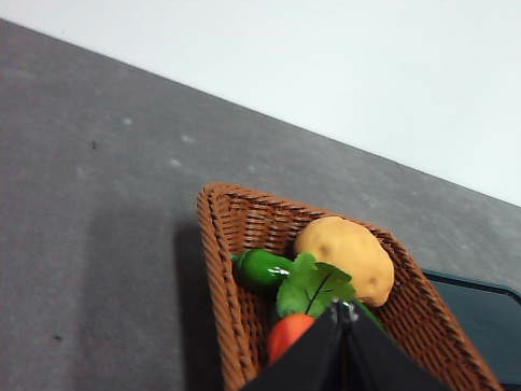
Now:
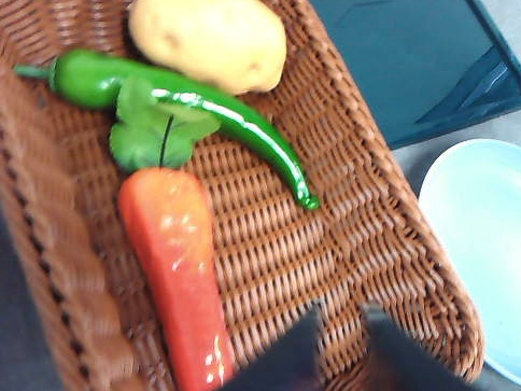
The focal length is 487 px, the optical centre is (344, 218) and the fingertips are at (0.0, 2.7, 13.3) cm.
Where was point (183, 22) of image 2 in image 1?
[334, 240]
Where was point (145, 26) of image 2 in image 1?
[309, 240]
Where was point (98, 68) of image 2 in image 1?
[271, 260]
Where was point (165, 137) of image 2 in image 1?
[312, 299]
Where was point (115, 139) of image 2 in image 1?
[280, 294]
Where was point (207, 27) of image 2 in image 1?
[349, 246]
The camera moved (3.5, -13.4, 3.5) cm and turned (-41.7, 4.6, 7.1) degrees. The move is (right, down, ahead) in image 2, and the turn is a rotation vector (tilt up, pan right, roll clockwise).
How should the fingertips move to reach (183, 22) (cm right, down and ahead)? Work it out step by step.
Match in image 1: (334, 240)
Lens distortion: small
With the camera's turn undone = (334, 240) rotated by (41.7, -4.6, -7.1) degrees = (260, -173)
Parallax in y = -173 - 22 = -195 px
Pixels from centre = -173 - 218 = -391 px
Depth = (focal length × move down - pixels from centre × move ahead) / parallax = (487 × (-13.4) - (-391) × 3.5) / (-195) = (-6525.8 - (-1368.5)) / (-195) = -5157.3 / (-195) = 26.4 cm
Right of the camera = (x - centre x) × depth / focal length = (183 - 344) × 26.4 / 487 = -8.7 cm
Down from the camera = (y - centre y) × depth / focal length = (22 - 218) × 26.4 / 487 = -10.6 cm
Offset = (right, down, depth) - fingertips = (-8.7, -10.6, 26.4) - (0.0, 2.7, 13.3) = (-8.7, -13.3, 13.1) cm
If I closed now, would that point be between the fingertips? no
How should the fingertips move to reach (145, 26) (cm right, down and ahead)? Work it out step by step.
Match in image 1: (309, 240)
Lens distortion: small
With the camera's turn undone = (309, 240) rotated by (41.7, -4.6, -7.1) degrees = (228, -170)
Parallax in y = -170 - 26 = -196 px
Pixels from centre = -170 - 218 = -388 px
Depth = (focal length × move down - pixels from centre × move ahead) / parallax = (487 × (-13.4) - (-388) × 3.5) / (-196) = (-6525.8 - (-1358)) / (-196) = -5167.8 / (-196) = 26.4 cm
Right of the camera ≈ -10.6 cm
Down from the camera ≈ -10.3 cm
Offset = (right, down, depth) - fingertips = (-10.6, -10.3, 26.4) - (0.0, 2.7, 13.3) = (-10.6, -13.0, 13.1) cm
If I closed now, would that point be between the fingertips? no
